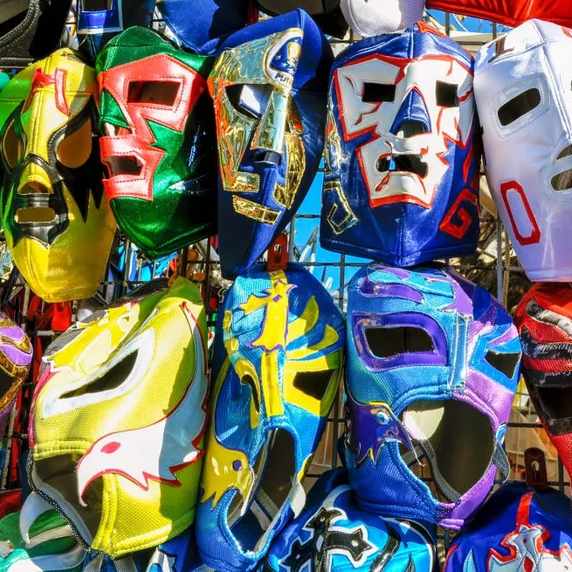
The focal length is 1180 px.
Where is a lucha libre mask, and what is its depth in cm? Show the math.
Pixel: (126, 420)
Edges: (99, 551), (149, 289)
Size in pixels = √((149 - 99)² + (551 - 289)²) = 267 px
Physical size ≈ 27.4 cm
Distance = focal length × physical size / size in pixels = 1180 × 27.4 / 267 = 121.1 cm
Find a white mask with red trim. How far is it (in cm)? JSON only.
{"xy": [557, 150], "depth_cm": 117.3}
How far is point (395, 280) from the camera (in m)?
1.199
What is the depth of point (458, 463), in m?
1.192
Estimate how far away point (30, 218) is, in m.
1.339
